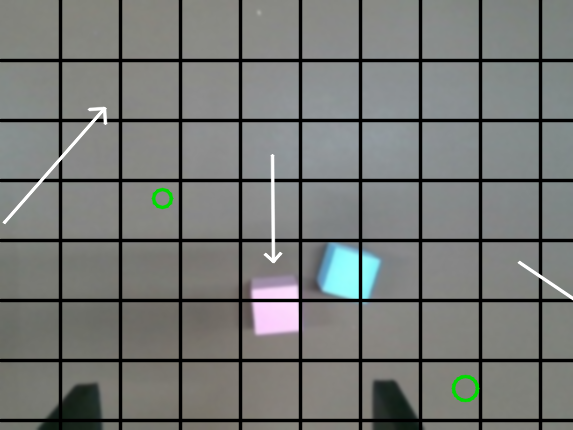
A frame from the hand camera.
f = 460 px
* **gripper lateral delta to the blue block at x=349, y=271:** right by 11.9 cm
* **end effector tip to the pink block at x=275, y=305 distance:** 43.0 cm
